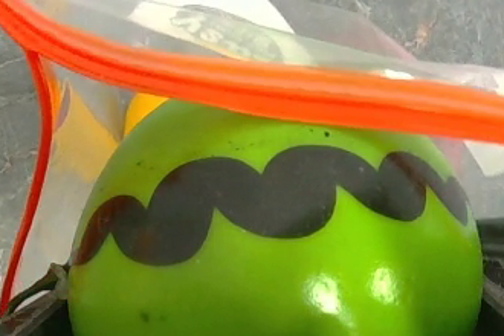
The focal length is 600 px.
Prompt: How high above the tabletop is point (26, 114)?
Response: Its height is 0.0 centimeters.

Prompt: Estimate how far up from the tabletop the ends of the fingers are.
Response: I'd estimate 15.8 centimeters.

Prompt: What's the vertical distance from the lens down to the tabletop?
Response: The camera is at 27.5 centimeters.

